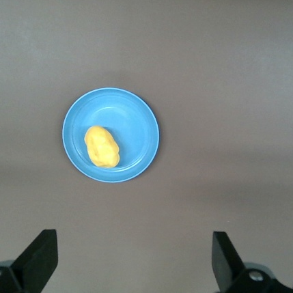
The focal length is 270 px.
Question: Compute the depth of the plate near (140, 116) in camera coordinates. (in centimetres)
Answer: 55 cm, roughly.

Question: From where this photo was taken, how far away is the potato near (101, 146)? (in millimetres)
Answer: 517 mm from the camera.

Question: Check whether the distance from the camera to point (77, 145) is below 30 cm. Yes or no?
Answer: no

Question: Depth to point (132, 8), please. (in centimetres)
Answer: Estimated at 52 cm.

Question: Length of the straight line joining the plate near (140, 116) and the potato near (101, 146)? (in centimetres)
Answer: roughly 10 cm

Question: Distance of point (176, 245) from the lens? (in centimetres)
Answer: Somewhere near 61 cm.

